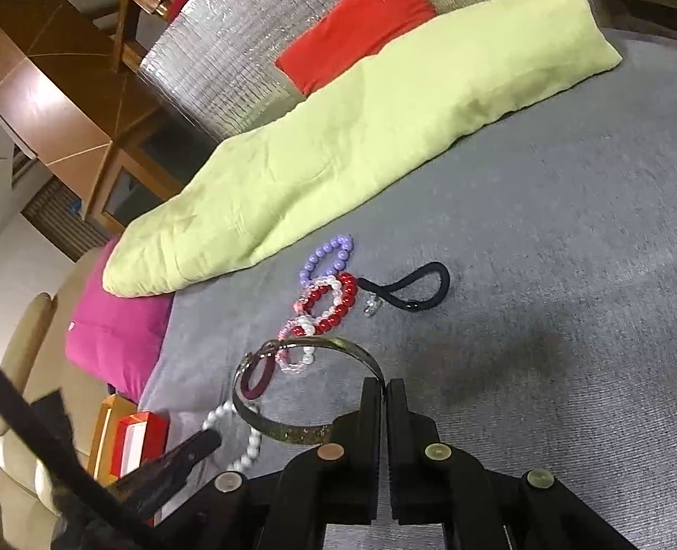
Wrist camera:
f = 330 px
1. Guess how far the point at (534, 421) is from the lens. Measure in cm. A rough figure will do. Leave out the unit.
11
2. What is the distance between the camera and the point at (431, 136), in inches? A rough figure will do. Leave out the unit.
11
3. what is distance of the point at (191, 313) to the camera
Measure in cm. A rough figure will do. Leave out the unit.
54
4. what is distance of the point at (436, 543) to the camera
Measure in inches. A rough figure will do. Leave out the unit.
4
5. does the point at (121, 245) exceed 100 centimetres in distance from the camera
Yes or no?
no
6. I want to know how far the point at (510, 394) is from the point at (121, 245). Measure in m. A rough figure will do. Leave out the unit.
0.70
